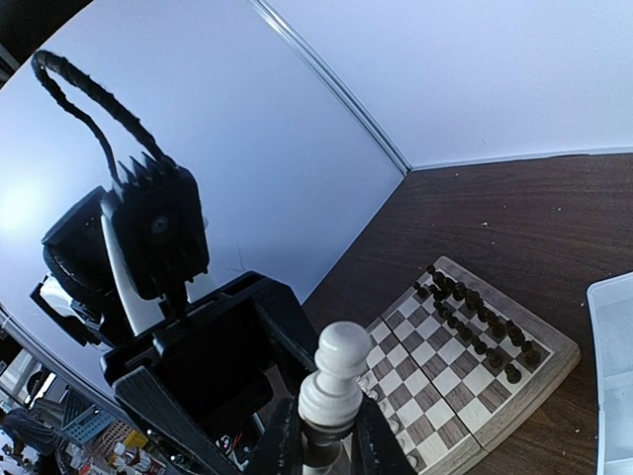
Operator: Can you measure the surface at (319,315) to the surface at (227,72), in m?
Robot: 0.613 metres
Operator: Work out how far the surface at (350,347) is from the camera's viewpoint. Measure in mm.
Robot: 70 millimetres
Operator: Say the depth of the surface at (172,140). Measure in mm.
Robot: 693 millimetres
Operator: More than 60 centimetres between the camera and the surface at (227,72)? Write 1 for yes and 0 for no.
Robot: 1
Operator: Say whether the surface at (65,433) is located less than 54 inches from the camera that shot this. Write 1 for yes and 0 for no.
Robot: 1
